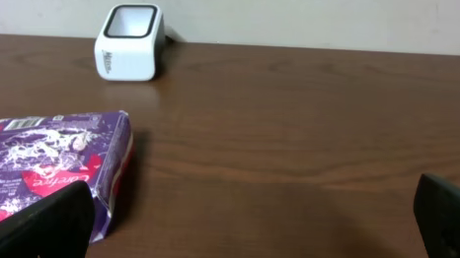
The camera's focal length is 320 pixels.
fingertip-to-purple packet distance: 24.2 cm
